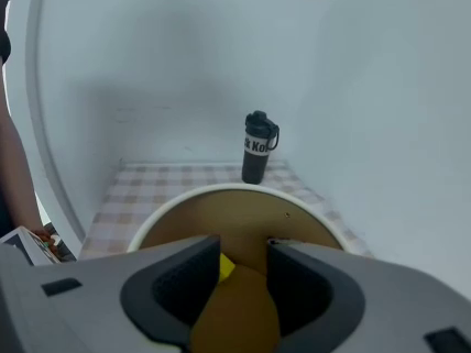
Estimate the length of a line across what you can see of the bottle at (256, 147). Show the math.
True size ≈ 8.4 cm
Opposite edges: (244, 146), (274, 149)
Size in the image = sqrt((274 - 244)^2 + (149 - 146)^2) = 30 px
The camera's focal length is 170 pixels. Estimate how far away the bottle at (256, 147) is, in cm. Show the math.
Depth = focal length * true size / size in the image = 170 * 8.4 / 30 = 47.6 cm
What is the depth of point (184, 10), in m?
0.384
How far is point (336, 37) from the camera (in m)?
0.419
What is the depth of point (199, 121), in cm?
54.2
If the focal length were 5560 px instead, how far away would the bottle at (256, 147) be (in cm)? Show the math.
Depth = focal length * true size / size in the image = 5560 * 8.4 / 30 = 1556.8 cm
